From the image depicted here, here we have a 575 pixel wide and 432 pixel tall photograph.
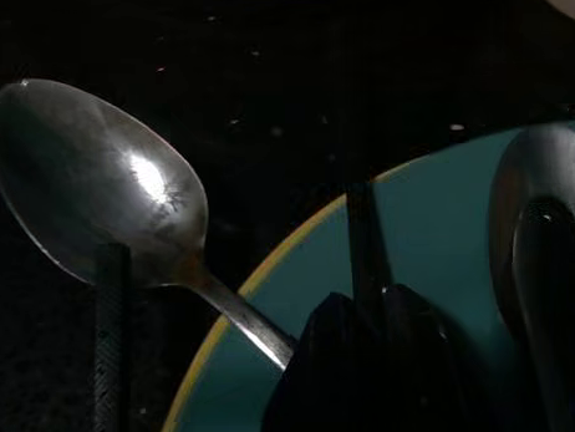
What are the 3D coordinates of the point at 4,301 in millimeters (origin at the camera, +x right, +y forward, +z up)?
(-77, 144, -24)

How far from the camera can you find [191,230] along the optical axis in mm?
126

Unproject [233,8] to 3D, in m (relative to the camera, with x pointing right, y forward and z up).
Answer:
(-0.020, 0.199, 0.079)

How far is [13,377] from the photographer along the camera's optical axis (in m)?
0.13

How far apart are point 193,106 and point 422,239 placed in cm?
9.7

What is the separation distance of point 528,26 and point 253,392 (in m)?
0.17

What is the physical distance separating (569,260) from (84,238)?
0.366ft

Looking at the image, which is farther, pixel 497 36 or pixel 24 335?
pixel 497 36

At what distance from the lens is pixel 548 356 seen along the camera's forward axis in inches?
3.54

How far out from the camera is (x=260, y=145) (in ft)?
0.55

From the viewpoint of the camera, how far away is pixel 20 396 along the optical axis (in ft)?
0.43

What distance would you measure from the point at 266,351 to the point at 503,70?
0.437ft

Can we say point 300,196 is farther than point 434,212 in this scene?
Yes

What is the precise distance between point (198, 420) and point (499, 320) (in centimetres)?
6.9

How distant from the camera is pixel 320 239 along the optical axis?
0.12 metres

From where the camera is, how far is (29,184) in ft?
0.43

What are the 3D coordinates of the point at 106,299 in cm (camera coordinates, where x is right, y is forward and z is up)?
(-3.8, 11.0, -1.8)

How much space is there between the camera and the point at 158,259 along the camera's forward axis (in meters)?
0.12

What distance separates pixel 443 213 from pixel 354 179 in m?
0.04

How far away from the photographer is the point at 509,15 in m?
0.20

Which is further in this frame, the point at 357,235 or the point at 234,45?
the point at 234,45
